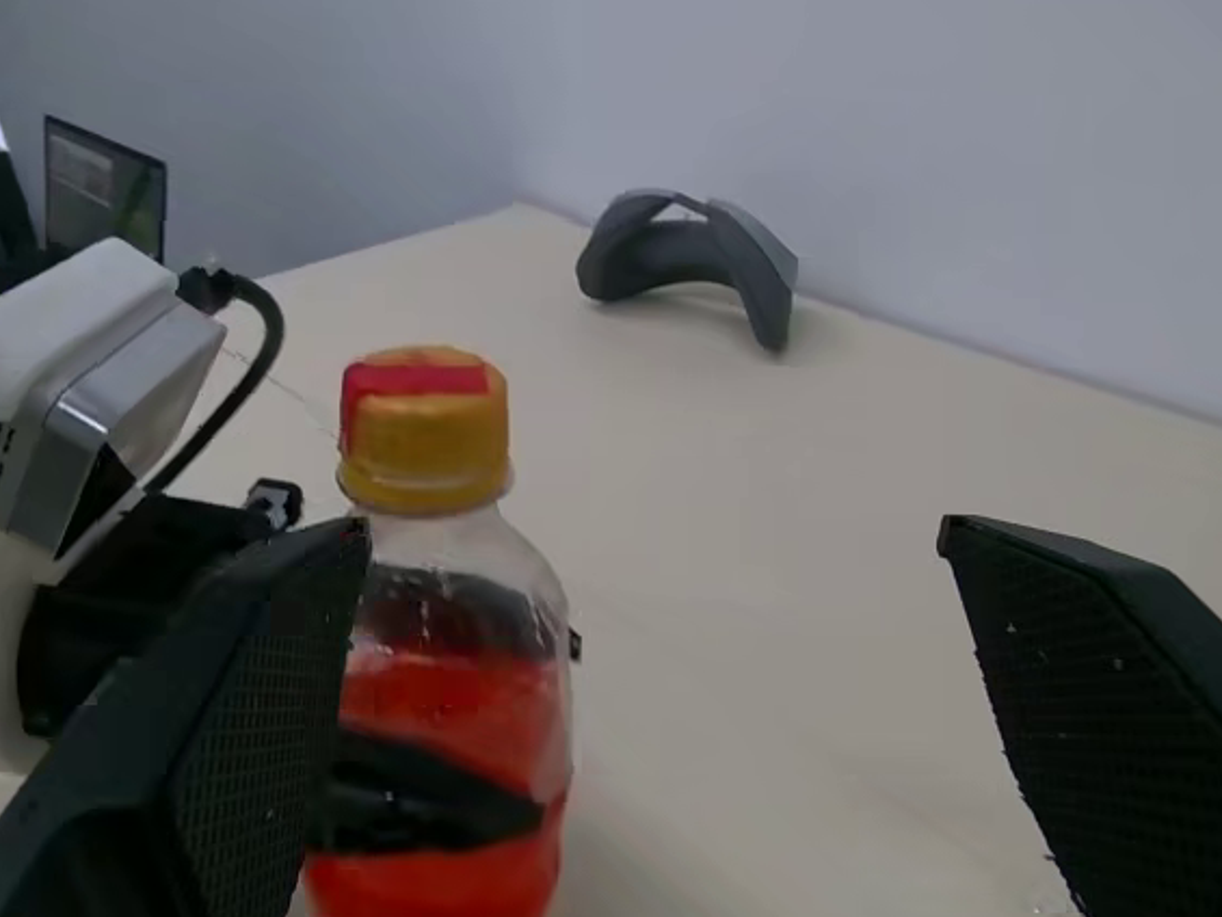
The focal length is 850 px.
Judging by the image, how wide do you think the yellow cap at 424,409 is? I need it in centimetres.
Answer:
It measures about 2.8 cm.
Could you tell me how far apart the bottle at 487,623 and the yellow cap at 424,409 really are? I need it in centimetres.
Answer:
approx 4.3 cm
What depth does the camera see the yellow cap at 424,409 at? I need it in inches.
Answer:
Close to 5.4 in.
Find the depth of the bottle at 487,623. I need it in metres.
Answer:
The camera is 0.156 m from the bottle at 487,623.
